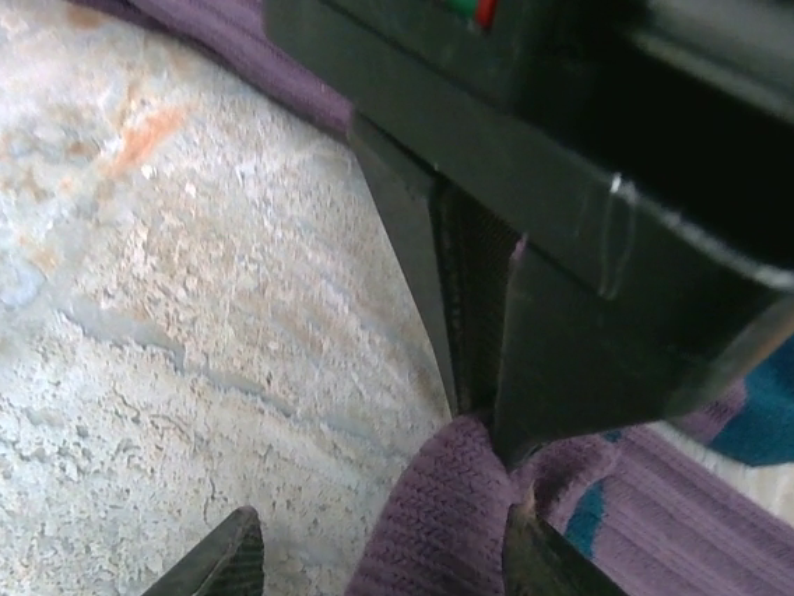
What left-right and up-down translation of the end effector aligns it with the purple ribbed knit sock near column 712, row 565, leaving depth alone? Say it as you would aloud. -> eight centimetres right; four centimetres down
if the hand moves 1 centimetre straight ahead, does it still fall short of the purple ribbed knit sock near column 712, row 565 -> yes
